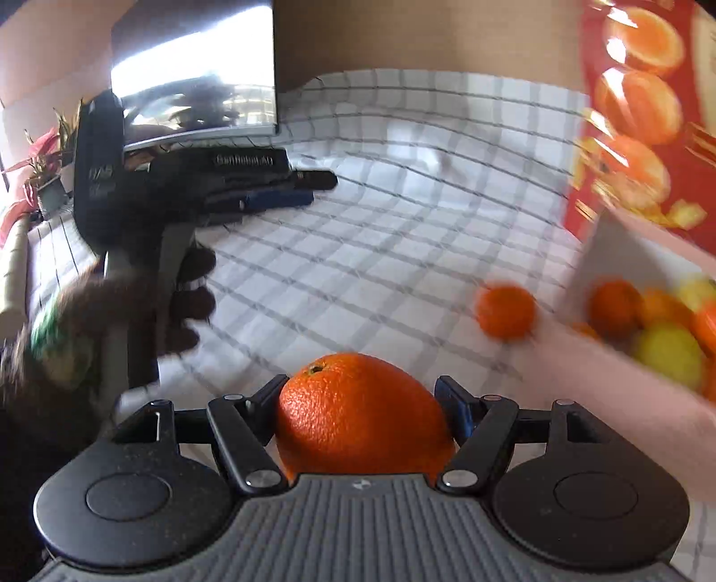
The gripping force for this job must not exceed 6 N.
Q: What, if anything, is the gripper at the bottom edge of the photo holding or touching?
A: The gripper at the bottom edge has a round orange fruit between its fingers.
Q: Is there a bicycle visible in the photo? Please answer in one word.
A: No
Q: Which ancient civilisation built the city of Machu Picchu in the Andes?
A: Machu Picchu was built by the Inca civilisation.
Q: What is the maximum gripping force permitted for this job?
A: 6 N
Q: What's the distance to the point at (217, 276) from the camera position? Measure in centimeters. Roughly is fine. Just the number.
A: 31
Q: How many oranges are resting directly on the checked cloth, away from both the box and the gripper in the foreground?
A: One orange
